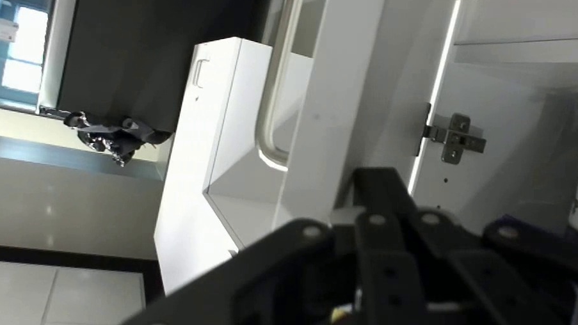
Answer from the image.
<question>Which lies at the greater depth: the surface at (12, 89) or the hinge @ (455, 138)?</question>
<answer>The surface at (12, 89).</answer>
